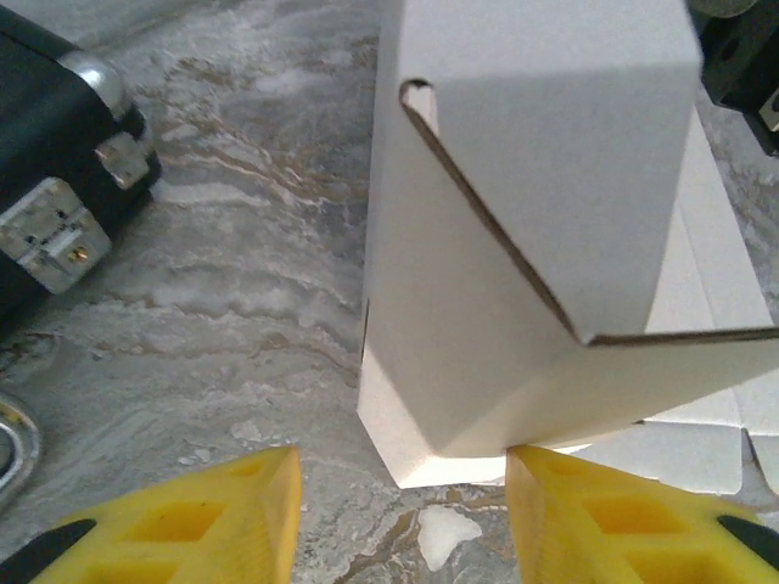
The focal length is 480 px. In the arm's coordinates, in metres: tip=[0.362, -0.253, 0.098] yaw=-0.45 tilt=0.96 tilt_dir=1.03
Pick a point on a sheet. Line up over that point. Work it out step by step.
Sheet: pixel (706, 438)
Spot straight below the gripper: (372, 509)
Offset right in the image ≈ 0.131 m
Offset up in the image ≈ 0.026 m
Image right, in the arm's axes = (cos(yaw), sin(yaw)) = (cos(-0.45), sin(-0.45)) = (0.900, -0.435)
Image up, in the arm's axes = (-sin(yaw), cos(yaw)) = (0.435, 0.900)
Move = offset right * image right + offset up * image up = 0.131 * (0.900, -0.435) + 0.026 * (0.435, 0.900) = (0.129, -0.034) m
Target = tip + move = (0.362, -0.253) + (0.129, -0.034) = (0.491, -0.287) m
Length of the move = sqrt(0.129^2 + (-0.034)^2) = 0.133 m
Lined up before moving (within 0.02 m)? 0.133 >= 0.02, so no
